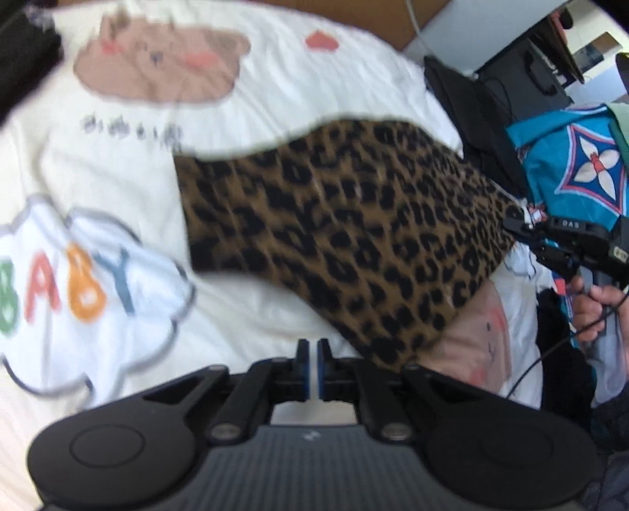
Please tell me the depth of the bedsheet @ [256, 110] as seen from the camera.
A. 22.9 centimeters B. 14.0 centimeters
A

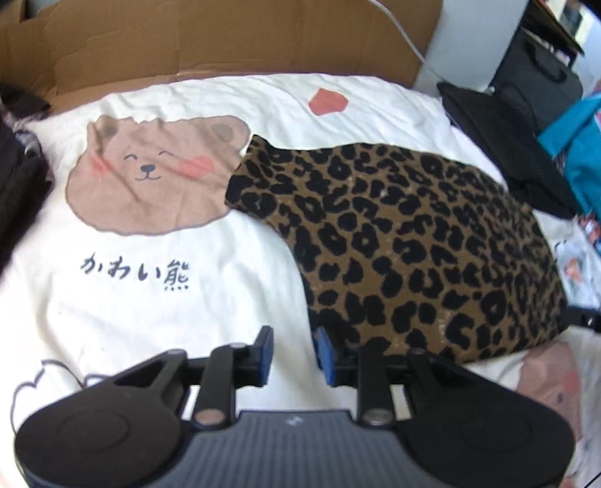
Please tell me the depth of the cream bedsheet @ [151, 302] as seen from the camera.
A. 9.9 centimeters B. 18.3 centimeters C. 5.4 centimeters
B

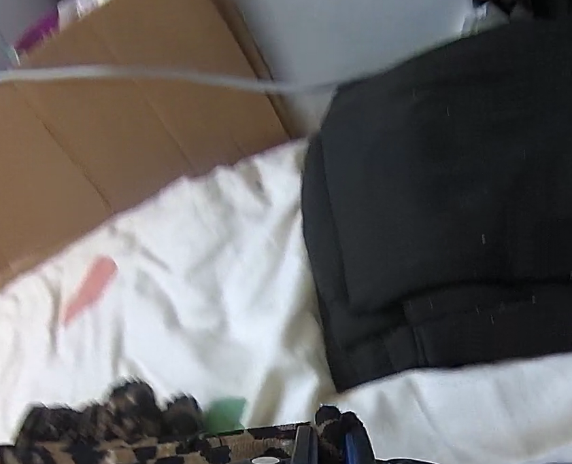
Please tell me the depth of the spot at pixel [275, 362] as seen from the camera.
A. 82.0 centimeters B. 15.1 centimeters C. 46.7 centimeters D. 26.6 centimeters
D

